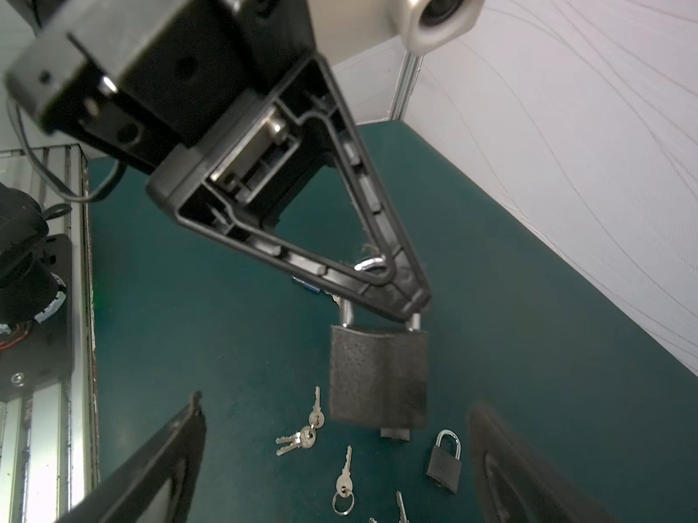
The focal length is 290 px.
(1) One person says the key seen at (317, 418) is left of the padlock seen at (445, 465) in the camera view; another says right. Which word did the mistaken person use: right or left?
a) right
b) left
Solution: a
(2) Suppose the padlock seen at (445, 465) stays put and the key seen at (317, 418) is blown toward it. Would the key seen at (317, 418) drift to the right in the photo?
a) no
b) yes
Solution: b
